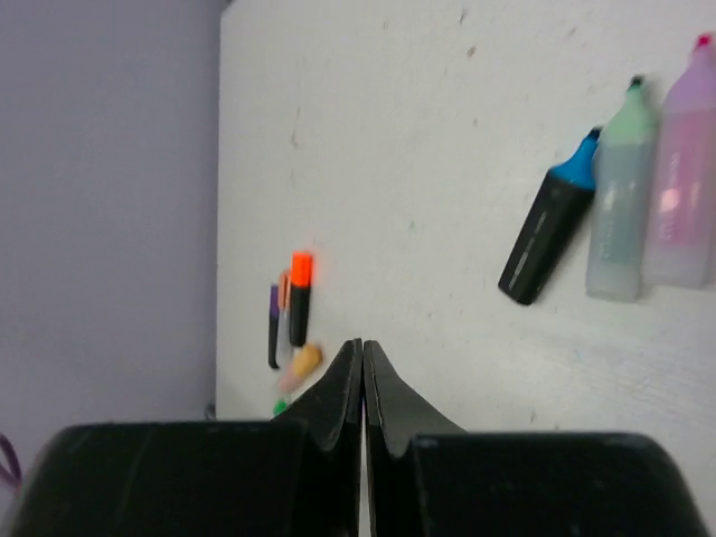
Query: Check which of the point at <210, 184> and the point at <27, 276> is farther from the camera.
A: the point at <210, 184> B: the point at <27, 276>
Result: A
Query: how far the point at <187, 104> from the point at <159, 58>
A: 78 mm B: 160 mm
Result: A
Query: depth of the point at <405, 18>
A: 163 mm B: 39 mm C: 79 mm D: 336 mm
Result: D
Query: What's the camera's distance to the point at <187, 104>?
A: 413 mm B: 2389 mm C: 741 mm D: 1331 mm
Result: C
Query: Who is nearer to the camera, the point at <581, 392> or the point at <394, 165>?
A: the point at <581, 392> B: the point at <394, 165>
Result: A
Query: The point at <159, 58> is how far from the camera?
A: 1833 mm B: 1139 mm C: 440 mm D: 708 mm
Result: D
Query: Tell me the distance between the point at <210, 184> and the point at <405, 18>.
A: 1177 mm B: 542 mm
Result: B
